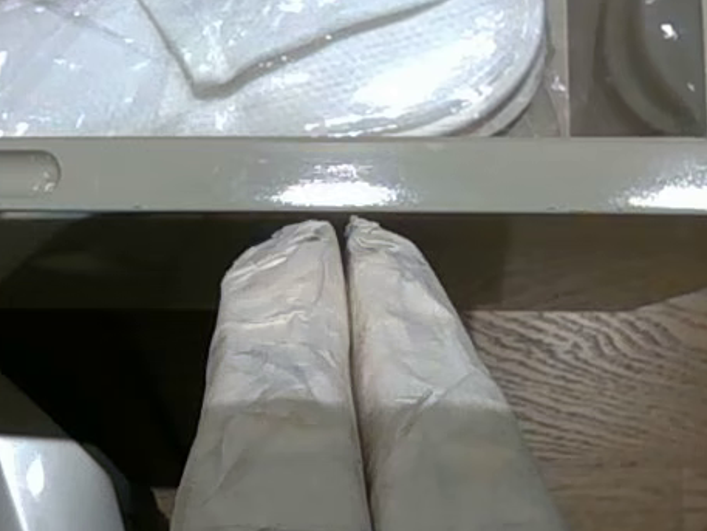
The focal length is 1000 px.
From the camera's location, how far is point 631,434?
833 millimetres

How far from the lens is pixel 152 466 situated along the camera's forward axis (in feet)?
2.615

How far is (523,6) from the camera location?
0.422 metres

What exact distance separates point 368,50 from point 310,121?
40 mm

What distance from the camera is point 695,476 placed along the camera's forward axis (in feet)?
2.729

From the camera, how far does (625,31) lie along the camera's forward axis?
0.382 m

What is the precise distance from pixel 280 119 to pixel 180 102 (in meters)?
0.045

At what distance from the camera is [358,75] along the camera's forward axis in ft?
1.364

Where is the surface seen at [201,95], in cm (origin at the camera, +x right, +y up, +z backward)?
(-6.5, 7.1, -41.9)

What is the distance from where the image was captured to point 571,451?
82.7 centimetres

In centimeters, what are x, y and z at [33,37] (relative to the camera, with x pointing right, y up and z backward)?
(-14.4, 10.1, -43.7)

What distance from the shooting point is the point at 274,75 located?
419 mm

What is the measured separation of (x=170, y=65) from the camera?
1.398 ft

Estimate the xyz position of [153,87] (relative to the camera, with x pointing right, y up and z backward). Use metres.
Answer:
(-0.086, 0.075, -0.422)
